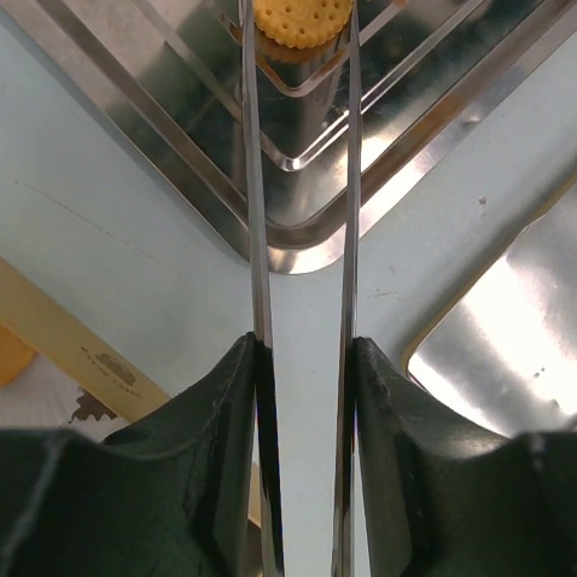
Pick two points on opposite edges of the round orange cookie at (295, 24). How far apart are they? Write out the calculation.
Physical span: about 3.9 cm
Endpoints: (257, 24), (344, 24)
Span in the image = 344 - 257 = 87 px
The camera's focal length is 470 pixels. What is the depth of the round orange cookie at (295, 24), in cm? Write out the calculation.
Distance from the camera = focal length * physical span / span in the image = 470 * 3.9 / 87 = 21.1 cm
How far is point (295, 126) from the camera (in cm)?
21.4
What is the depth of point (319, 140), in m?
0.22
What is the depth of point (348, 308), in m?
0.23
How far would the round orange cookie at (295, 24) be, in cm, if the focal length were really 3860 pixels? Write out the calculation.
Distance from the camera = focal length * physical span / span in the image = 3860 * 3.9 / 87 = 173.0 cm
